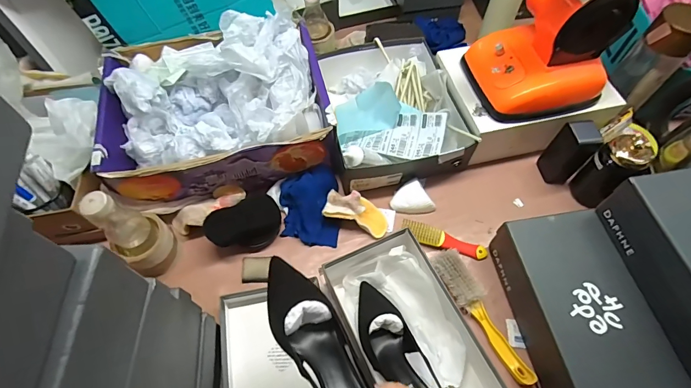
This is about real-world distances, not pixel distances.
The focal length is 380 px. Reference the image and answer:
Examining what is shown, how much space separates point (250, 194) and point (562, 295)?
0.541m

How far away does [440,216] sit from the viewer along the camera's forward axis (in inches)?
28.65

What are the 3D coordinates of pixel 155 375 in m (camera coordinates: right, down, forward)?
(-0.196, 0.187, 0.385)

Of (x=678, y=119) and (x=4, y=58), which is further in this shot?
(x=678, y=119)

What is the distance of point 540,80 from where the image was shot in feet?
2.138

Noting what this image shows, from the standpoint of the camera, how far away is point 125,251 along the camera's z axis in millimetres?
631

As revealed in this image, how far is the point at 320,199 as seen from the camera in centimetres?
69.7

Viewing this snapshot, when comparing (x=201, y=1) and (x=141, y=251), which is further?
(x=201, y=1)

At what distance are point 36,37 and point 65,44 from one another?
0.081 meters

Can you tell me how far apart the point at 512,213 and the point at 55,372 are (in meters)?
0.700

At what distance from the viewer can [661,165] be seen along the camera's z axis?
2.295 ft

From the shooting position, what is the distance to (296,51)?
697 mm

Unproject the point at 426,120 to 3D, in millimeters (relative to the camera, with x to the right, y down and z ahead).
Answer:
(160, -146, 741)

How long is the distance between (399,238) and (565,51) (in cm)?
42.4

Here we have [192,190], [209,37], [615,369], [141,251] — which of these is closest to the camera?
[615,369]

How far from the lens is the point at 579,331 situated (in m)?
0.525

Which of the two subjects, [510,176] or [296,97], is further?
[510,176]

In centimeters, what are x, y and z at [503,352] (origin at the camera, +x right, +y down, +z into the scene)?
(25.0, 25.0, 59.5)

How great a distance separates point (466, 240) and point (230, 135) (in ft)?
1.560

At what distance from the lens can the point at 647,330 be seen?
52.2 cm

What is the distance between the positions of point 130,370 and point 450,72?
70.0cm

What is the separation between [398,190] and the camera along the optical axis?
727 mm

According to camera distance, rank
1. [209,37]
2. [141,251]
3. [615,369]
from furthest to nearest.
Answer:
[209,37] → [141,251] → [615,369]
